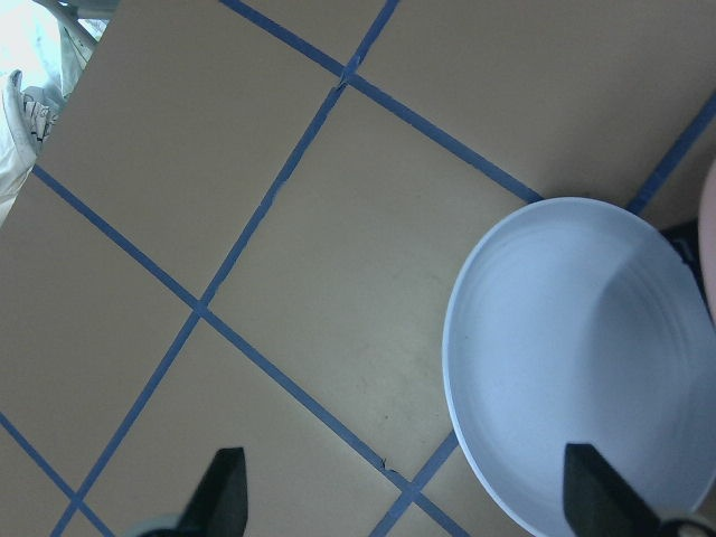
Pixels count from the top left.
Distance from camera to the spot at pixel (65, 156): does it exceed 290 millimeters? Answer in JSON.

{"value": true}

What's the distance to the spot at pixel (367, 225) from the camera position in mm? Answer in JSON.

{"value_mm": 403}

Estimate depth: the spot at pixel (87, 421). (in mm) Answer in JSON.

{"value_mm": 482}

